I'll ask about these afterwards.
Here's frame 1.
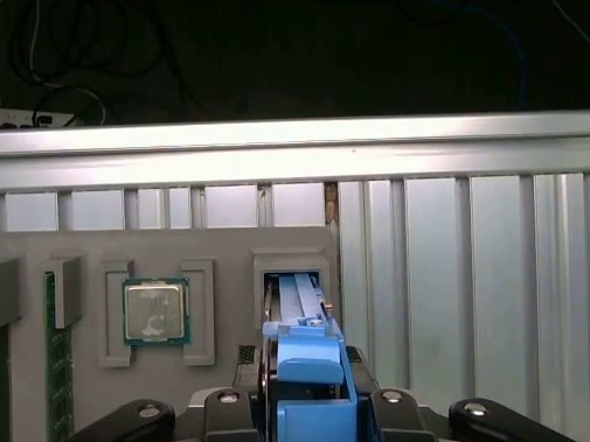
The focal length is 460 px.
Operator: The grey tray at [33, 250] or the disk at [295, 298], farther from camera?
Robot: The grey tray.
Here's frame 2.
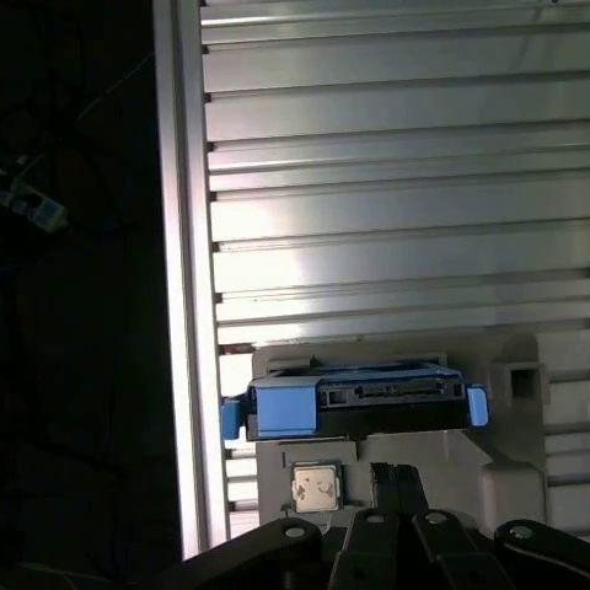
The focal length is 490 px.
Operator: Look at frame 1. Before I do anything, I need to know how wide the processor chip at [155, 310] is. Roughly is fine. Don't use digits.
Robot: Thirty-six millimetres.
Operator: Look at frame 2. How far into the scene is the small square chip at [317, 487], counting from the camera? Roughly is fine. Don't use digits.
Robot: Three hundred forty-nine millimetres.
